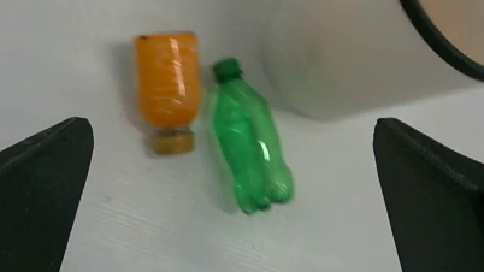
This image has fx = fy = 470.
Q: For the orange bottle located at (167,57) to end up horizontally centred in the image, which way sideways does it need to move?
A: right
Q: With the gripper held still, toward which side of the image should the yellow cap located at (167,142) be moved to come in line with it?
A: right
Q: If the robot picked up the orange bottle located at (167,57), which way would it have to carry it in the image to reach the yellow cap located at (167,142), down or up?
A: down
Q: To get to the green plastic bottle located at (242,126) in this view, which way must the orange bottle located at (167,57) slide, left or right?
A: right
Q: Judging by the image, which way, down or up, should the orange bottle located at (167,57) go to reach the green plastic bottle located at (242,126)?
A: down
